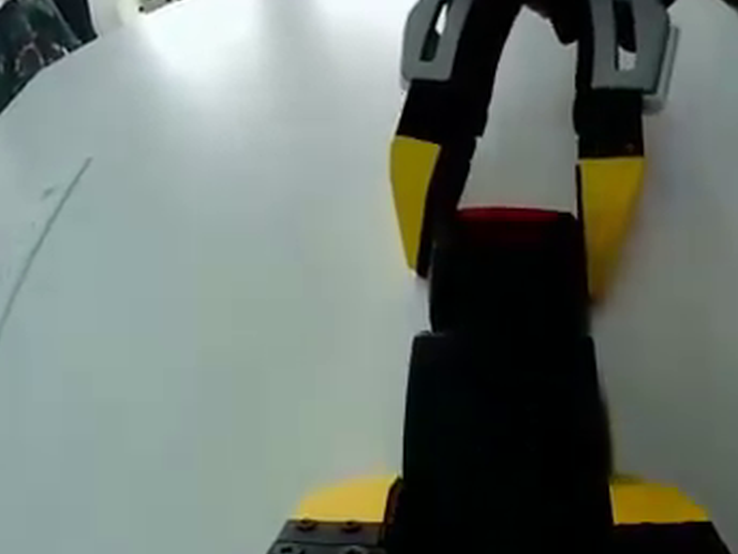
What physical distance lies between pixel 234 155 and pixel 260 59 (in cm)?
13.1

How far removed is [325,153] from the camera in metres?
0.231

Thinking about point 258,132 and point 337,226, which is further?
point 258,132

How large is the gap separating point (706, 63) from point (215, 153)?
330mm

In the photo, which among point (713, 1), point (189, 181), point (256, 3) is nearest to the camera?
point (189, 181)

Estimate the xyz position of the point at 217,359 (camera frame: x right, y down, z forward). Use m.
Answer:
(-0.062, 0.032, 0.173)

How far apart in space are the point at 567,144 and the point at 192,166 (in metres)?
0.214

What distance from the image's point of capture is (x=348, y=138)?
0.234m

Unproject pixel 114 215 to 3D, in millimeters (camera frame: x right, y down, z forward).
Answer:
(-164, -35, 253)

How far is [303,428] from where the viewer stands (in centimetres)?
14.8

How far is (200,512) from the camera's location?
138 millimetres

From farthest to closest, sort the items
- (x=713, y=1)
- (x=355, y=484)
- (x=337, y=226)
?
(x=713, y=1) → (x=337, y=226) → (x=355, y=484)

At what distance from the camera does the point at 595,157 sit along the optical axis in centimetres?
12.6

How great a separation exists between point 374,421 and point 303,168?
13.7 cm

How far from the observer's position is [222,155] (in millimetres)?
256

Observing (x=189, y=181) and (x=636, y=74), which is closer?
(x=636, y=74)

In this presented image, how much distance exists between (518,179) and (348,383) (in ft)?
0.373

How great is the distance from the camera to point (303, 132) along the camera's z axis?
249mm

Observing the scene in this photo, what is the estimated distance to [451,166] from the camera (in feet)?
0.521

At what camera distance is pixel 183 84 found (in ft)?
1.132

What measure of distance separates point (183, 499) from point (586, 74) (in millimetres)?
204

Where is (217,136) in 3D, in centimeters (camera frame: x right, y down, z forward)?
(-10.1, -8.7, 27.2)

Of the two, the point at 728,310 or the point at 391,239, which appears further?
the point at 391,239
